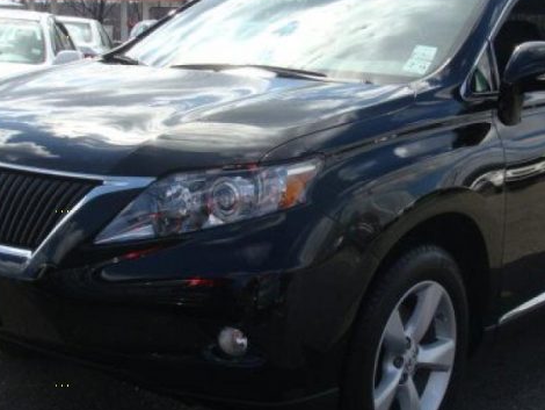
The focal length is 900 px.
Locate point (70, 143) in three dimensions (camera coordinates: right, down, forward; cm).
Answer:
(-62, -19, 277)

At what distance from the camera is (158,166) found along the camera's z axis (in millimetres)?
2625

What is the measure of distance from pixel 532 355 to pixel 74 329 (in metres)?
2.54

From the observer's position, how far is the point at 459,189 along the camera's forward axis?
10.2ft

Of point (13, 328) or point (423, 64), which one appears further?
point (423, 64)

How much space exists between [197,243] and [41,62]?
718 cm

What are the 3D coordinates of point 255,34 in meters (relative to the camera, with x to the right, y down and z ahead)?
(-0.07, -0.74, 3.88)

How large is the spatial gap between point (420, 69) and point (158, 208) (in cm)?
130

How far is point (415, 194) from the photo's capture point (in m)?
2.89

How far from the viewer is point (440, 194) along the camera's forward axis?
3.00 metres

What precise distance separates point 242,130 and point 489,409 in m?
1.73

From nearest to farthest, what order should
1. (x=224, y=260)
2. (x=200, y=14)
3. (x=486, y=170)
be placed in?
(x=224, y=260), (x=486, y=170), (x=200, y=14)

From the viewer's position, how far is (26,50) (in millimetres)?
9287

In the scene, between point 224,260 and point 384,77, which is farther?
point 384,77

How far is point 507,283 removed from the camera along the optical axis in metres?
3.49

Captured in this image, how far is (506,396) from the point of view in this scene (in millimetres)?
3841

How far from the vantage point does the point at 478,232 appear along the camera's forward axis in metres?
3.27

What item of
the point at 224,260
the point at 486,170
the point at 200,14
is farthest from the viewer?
the point at 200,14

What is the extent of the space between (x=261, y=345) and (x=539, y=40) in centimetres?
224

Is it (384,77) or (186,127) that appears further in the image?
(384,77)

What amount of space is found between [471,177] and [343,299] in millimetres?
819

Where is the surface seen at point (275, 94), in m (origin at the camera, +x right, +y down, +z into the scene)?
(0.01, -0.38, 3.08)

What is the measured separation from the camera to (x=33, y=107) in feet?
10.1
